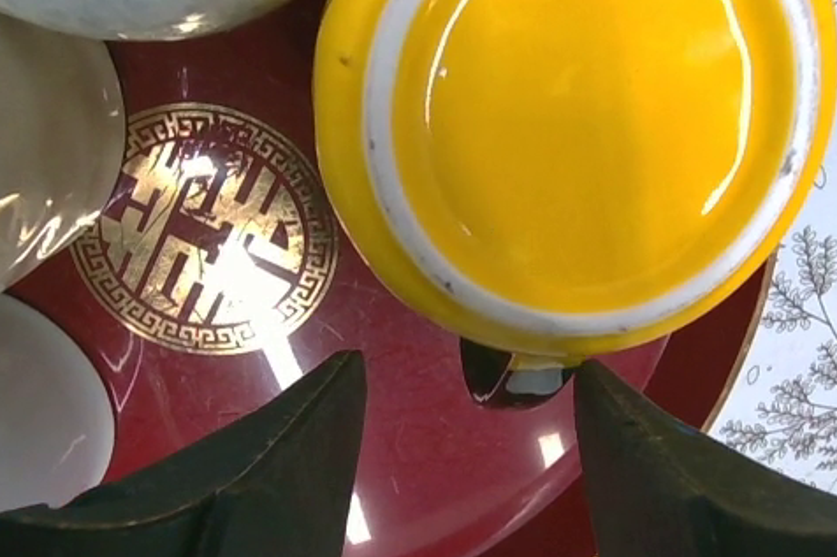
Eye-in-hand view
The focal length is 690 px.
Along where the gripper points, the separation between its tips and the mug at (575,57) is 0.01 meters.
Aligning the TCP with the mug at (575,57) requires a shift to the right.
